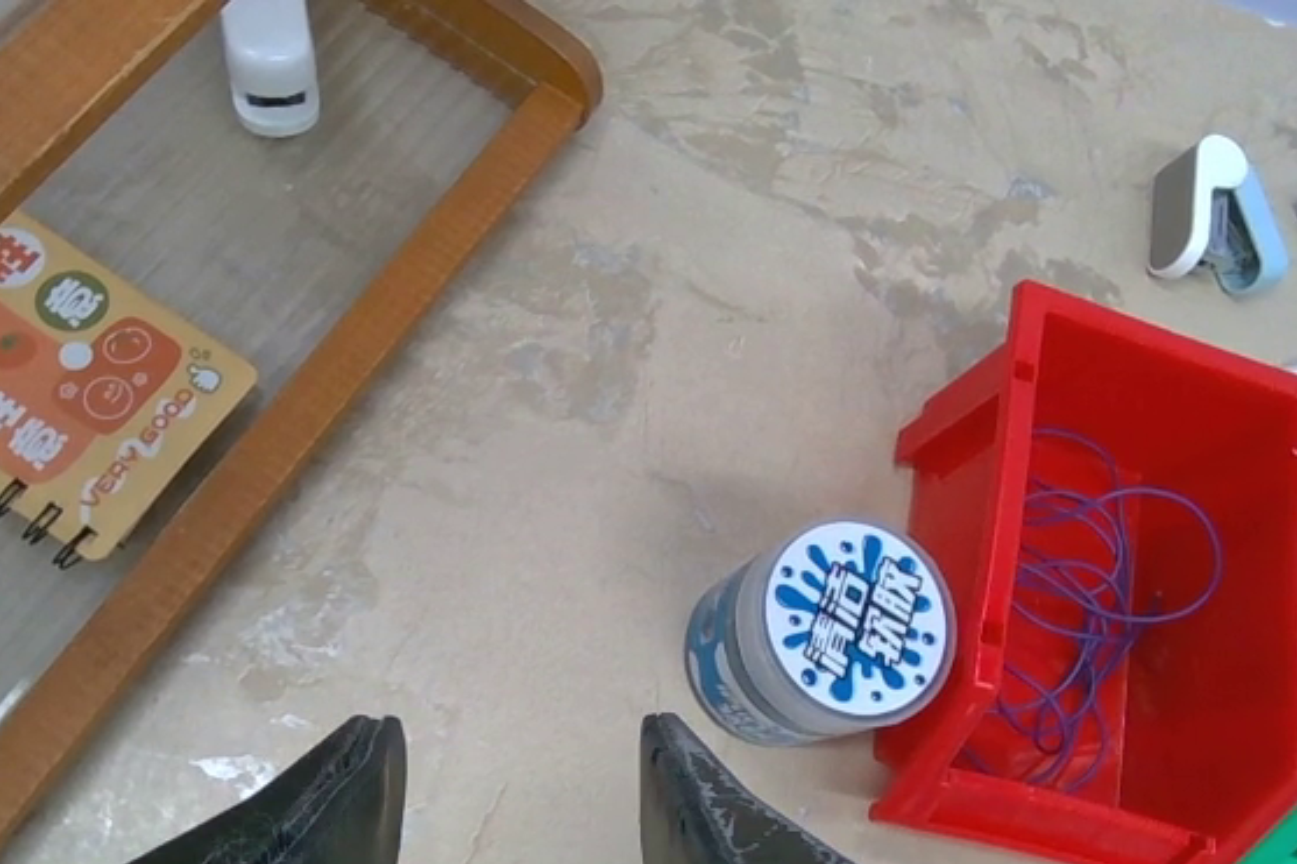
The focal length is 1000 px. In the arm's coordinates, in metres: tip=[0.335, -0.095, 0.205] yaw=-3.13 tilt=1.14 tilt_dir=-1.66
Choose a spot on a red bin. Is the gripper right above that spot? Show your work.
Red bin: at (1205, 420)
Going straight down, the gripper lands at: (428, 814)
Error right in the image ≈ 0.268 m
Error up in the image ≈ 0.136 m
Image right, in the arm's axes = (cos(yaw), sin(yaw)) = (cos(-3.13), sin(-3.13)) = (-1.000, -0.012)
Image up, in the arm's axes = (-sin(yaw), cos(yaw)) = (0.012, -1.000)
Move = error right · image right + error up · image up = 0.268 · (-1.000, -0.012) + 0.136 · (0.012, -1.000) = (-0.266, -0.139) m
Target = tip + move = (0.335, -0.095) + (-0.266, -0.139) = (0.069, -0.234) m
Distance to move = √((-0.266)² + (-0.139)²) = 0.300 m
Lined up (within 0.02 m)? 0.300 ≥ 0.02, so no
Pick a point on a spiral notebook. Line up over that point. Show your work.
Spiral notebook: at (45, 390)
Going straight down, the gripper lands at: (428, 814)
Error right in the image ≈ -0.125 m
Error up in the image ≈ 0.122 m
Image right, in the arm's axes = (cos(yaw), sin(yaw)) = (cos(-3.13), sin(-3.13)) = (-1.000, -0.012)
Image up, in the arm's axes = (-sin(yaw), cos(yaw)) = (0.012, -1.000)
Move = error right · image right + error up · image up = -0.125 · (-1.000, -0.012) + 0.122 · (0.012, -1.000) = (0.126, -0.120) m
Target = tip + move = (0.335, -0.095) + (0.126, -0.120) = (0.461, -0.215) m
Distance to move = √(0.126² + (-0.120)²) = 0.174 m
Lined up already (within 0.02 m)? 0.174 ≥ 0.02, so no
